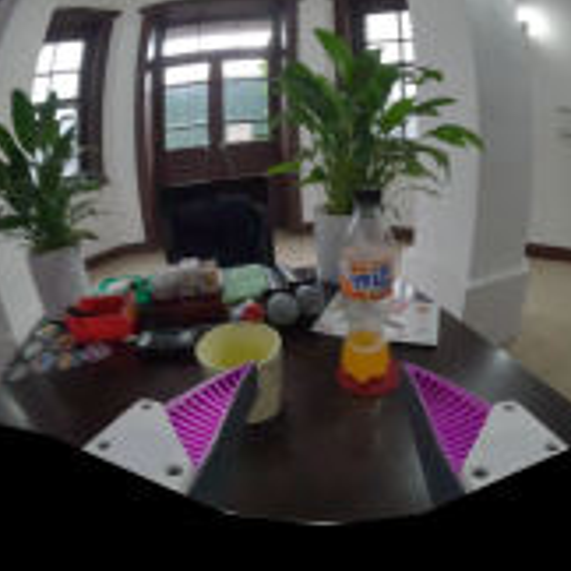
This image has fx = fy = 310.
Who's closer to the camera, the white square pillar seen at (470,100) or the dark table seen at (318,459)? the dark table
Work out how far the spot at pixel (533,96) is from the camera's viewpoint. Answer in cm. 182.6 centimetres
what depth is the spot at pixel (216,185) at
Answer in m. 1.099 metres
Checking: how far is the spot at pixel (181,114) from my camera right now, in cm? 315.4 centimetres
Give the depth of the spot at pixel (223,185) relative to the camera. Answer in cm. 110.4 centimetres
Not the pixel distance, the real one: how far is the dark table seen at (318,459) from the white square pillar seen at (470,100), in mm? 1277 millimetres
